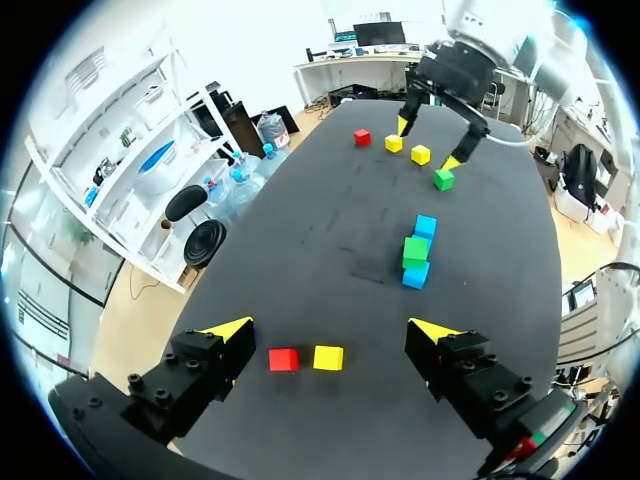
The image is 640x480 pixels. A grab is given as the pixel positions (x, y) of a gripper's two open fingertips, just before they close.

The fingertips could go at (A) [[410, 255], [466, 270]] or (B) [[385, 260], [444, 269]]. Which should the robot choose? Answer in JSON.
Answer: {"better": "B", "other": "finger_hits_object"}

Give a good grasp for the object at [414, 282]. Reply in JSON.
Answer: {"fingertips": [[394, 261], [435, 268]]}

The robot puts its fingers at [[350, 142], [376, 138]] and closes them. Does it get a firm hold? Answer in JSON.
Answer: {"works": true}

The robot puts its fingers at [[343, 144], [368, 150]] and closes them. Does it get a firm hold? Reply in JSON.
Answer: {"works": false, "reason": "misses"}

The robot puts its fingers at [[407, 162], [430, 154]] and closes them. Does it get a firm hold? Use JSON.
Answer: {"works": true}

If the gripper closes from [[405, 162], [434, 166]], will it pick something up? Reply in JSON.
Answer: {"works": false, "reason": "slips"}

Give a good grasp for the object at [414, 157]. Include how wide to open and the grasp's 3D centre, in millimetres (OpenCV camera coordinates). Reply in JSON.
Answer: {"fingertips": [[406, 156], [434, 160]], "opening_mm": 63, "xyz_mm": [201, -191, 409]}

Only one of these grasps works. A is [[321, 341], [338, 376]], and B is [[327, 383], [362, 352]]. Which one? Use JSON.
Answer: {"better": "A", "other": "slips"}

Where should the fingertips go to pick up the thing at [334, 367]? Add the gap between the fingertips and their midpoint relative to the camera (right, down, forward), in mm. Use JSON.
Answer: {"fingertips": [[311, 356], [351, 359]], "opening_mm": 54, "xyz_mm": [2, 150, 247]}

